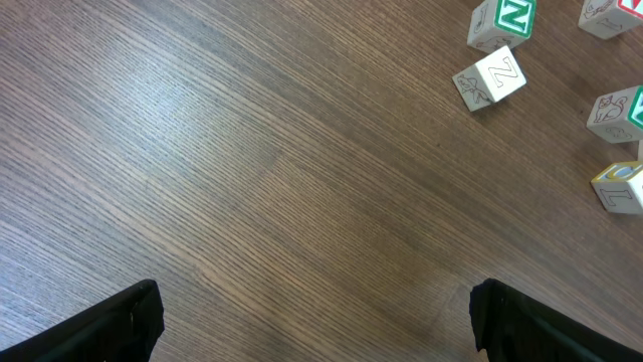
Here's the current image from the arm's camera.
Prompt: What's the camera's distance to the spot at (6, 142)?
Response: 7.7 inches

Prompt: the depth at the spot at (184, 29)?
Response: 8.6 inches

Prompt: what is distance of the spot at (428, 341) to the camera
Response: 9.4 inches

